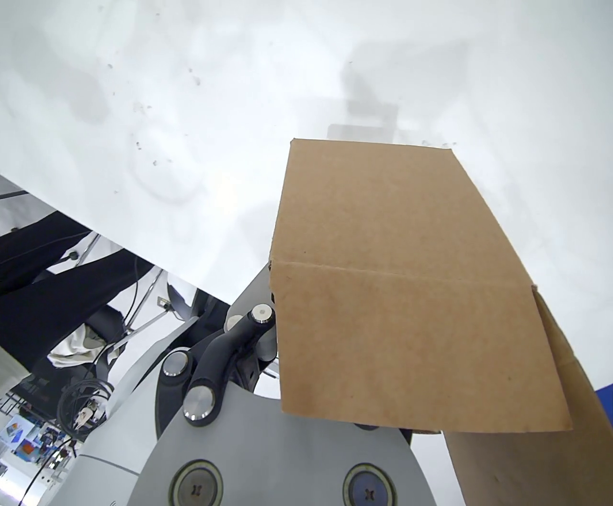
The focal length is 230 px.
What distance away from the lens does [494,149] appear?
0.495 feet

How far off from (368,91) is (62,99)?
28.3 centimetres

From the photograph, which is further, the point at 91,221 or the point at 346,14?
the point at 91,221

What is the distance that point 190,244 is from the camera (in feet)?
0.905

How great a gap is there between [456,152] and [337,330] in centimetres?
17.5

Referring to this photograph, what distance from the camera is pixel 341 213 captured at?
7.7 cm

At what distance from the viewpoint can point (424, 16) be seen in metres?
0.121

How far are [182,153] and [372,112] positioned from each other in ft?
0.554

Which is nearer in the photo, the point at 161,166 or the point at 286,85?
the point at 286,85

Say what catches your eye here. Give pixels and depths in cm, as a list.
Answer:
- carton (406, 298): 5.7 cm

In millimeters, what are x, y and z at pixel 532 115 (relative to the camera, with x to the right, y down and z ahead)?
(158, -88, 133)

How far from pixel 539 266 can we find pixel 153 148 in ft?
1.223

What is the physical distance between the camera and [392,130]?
0.161 metres

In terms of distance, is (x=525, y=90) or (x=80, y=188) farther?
(x=80, y=188)

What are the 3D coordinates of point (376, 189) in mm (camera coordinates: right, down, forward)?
(31, -22, 86)

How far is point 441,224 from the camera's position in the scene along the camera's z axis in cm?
7.4

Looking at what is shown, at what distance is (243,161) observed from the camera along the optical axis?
20.2 centimetres

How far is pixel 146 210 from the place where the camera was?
26.0 centimetres
